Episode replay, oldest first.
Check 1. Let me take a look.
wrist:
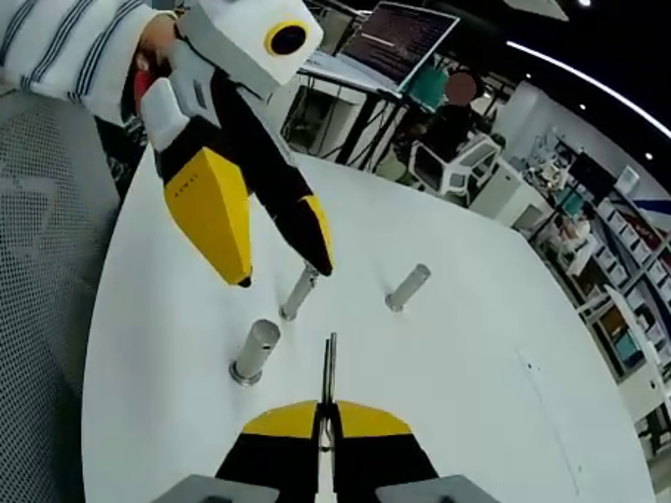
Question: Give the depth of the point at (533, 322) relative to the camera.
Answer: 55.5 centimeters

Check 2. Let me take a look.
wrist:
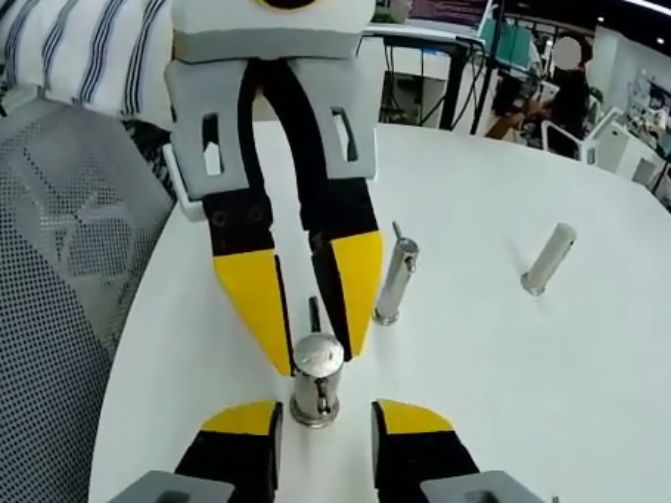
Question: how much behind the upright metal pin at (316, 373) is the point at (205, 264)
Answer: 12.0 centimeters

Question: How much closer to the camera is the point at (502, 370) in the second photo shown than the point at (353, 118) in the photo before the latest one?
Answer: 190.0 centimeters

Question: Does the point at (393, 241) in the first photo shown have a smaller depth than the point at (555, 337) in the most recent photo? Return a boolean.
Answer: false

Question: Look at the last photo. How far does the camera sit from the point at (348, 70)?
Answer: 12.3 centimeters

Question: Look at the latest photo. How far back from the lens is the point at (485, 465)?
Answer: 12.9 centimeters

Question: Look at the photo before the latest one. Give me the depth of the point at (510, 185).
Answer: 308.7 centimeters

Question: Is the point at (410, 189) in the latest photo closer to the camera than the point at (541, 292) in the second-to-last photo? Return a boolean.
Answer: true

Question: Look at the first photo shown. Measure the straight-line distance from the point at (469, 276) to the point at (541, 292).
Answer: 36.3 centimeters

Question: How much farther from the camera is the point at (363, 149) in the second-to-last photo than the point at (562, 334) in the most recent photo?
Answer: 191.7 centimeters

